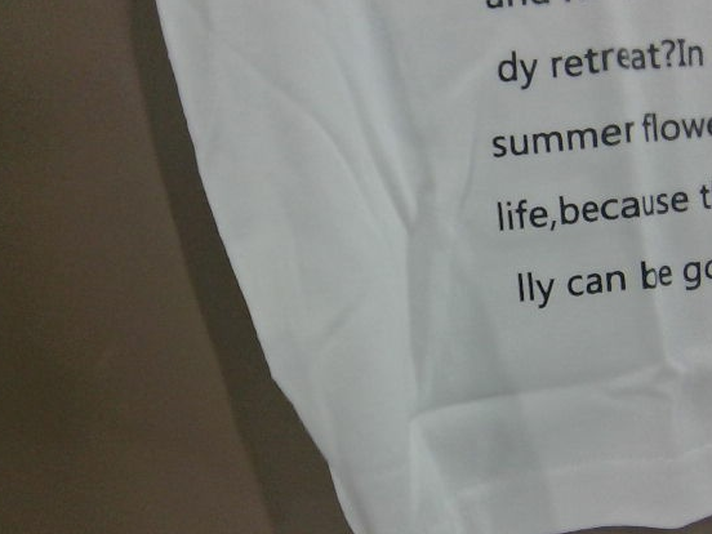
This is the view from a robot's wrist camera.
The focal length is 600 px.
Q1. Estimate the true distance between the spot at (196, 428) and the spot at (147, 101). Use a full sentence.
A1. Taking depth into account, the spot at (196, 428) and the spot at (147, 101) are 9.8 centimetres apart.

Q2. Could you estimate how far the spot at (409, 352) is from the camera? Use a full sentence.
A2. The depth at the spot at (409, 352) is 18.1 centimetres.

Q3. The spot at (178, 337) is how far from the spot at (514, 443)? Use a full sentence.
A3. The distance of the spot at (514, 443) from the spot at (178, 337) is about 10.9 centimetres.

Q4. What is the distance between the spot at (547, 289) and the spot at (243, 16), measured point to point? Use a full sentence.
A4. The actual distance between the spot at (547, 289) and the spot at (243, 16) is close to 12.3 centimetres.

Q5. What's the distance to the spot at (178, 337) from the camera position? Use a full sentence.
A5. The photo places the spot at (178, 337) at a depth of 17.8 centimetres.

